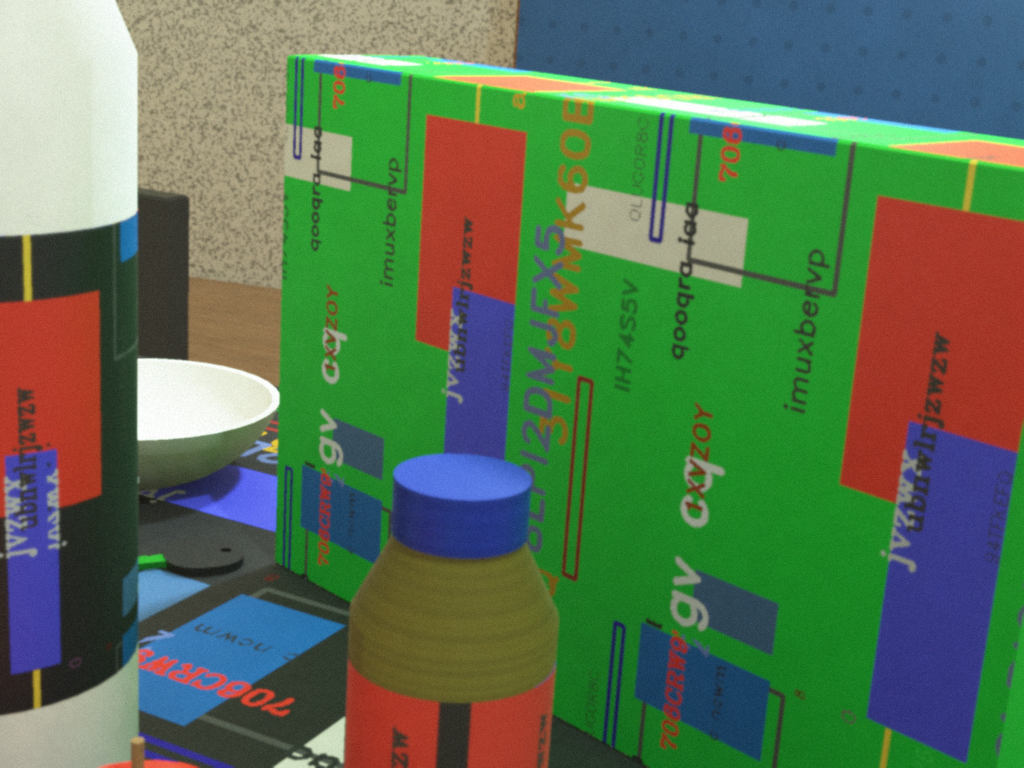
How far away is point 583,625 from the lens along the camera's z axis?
423mm

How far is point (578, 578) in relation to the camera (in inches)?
16.62

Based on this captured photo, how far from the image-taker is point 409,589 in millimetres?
316

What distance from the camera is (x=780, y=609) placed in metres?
0.372

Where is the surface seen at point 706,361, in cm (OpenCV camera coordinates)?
(4.9, -0.6, 37.7)

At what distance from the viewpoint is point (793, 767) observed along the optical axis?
14.80 inches

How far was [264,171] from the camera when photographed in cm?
397.3

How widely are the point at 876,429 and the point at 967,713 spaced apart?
0.067 metres

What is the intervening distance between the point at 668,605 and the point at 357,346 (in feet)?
0.465

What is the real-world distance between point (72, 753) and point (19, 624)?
0.126ft

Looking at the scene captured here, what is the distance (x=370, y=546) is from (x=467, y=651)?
7.22 inches

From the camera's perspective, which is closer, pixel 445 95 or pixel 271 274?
pixel 445 95

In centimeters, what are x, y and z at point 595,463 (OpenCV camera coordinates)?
(2.3, 2.2, 41.1)

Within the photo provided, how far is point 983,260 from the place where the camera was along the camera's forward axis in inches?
12.54

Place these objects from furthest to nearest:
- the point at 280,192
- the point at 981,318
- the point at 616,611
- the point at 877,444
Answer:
the point at 280,192 → the point at 616,611 → the point at 877,444 → the point at 981,318

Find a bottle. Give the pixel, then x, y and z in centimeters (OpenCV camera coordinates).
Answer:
(452, 626), at (-1.2, 5.1, 31.2)

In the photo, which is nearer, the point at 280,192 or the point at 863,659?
the point at 863,659

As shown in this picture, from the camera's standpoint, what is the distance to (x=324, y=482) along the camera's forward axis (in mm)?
504
